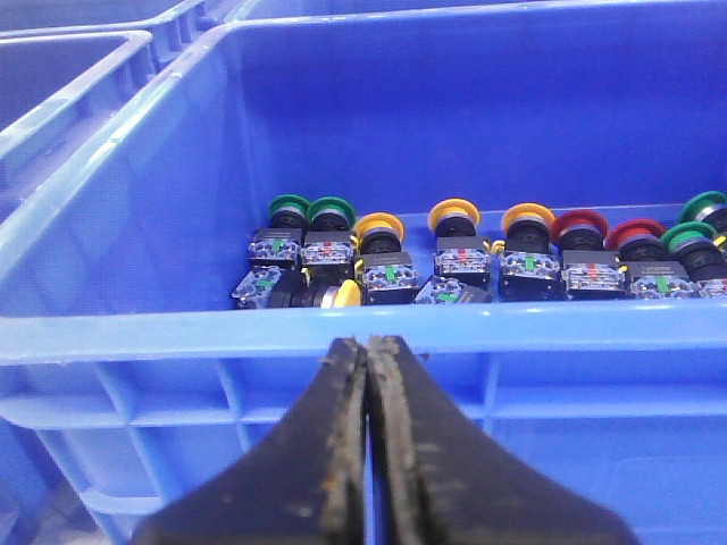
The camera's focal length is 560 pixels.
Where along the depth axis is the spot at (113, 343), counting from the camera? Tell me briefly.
About 13 centimeters from the camera.
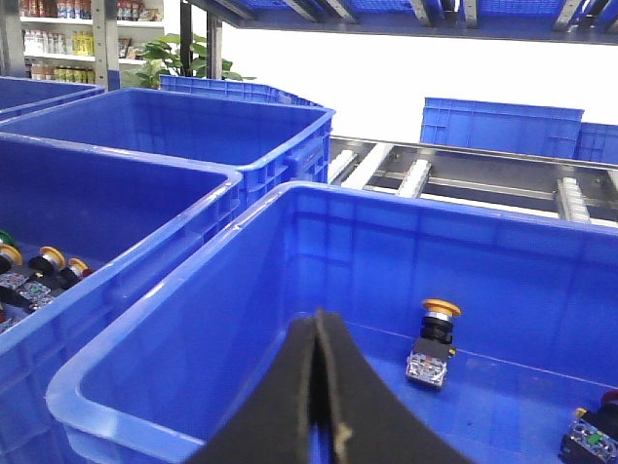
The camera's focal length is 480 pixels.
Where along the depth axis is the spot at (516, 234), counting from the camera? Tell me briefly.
About 41 centimeters from the camera.
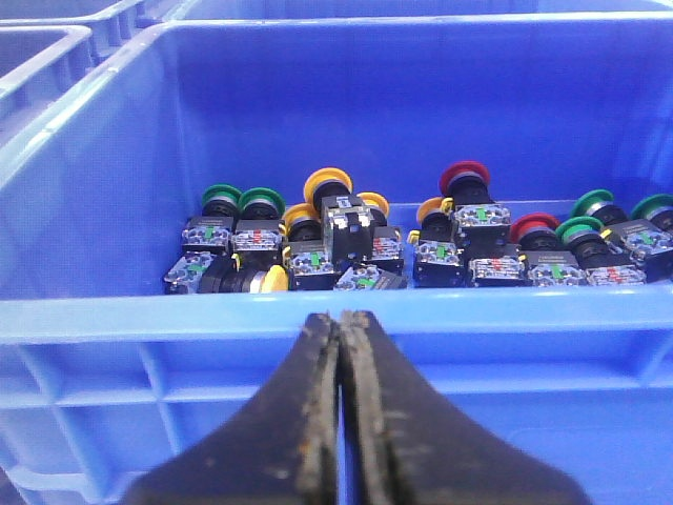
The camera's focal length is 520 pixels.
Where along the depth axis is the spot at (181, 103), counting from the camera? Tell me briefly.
About 40 centimeters from the camera.
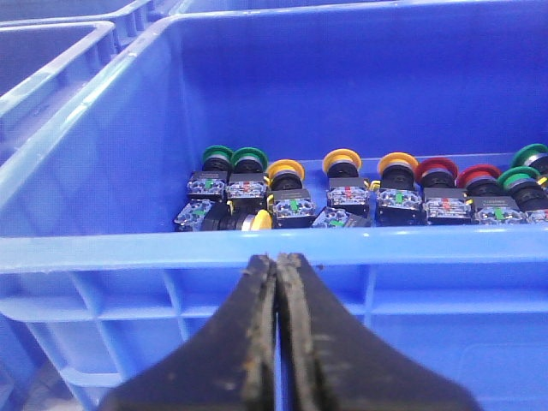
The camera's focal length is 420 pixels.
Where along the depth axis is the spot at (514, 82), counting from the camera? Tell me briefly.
About 41 centimeters from the camera.
